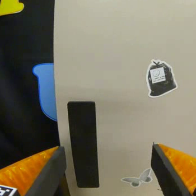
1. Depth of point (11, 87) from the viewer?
90.8 centimetres
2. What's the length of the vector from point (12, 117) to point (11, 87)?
19.1 centimetres
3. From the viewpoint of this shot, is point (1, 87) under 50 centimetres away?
no
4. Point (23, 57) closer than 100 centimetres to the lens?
yes
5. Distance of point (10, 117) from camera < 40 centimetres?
no
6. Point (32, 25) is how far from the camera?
81.4 centimetres
